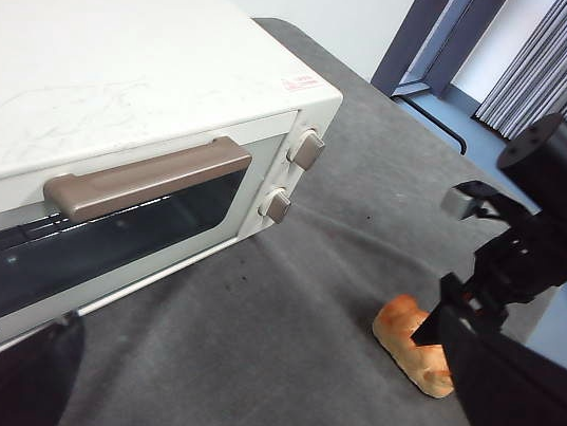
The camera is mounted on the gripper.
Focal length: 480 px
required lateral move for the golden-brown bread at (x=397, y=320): Right
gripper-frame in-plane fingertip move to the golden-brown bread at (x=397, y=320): Right: 14.1 cm, down: 21.9 cm
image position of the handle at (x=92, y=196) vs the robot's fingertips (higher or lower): Higher
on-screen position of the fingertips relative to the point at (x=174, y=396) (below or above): Above
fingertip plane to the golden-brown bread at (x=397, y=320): 33.0 cm
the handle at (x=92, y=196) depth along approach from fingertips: 13.6 cm
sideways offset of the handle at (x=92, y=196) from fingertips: Left: 9.2 cm
